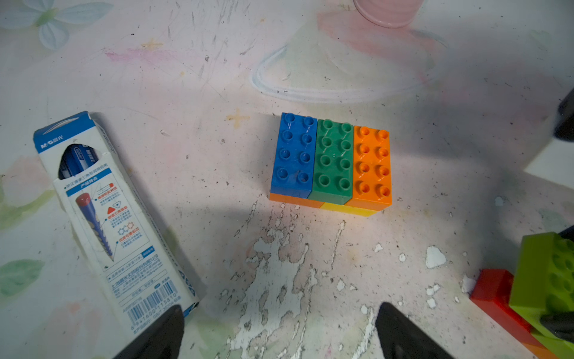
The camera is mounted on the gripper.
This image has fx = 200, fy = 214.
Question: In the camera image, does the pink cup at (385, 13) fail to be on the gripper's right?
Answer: No

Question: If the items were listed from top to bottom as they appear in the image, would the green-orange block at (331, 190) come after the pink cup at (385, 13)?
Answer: Yes

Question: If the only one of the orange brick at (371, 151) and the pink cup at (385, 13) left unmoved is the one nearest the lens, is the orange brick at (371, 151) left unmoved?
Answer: Yes

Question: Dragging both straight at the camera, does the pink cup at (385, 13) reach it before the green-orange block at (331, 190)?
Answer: No

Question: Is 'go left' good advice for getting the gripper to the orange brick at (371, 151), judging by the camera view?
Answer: No

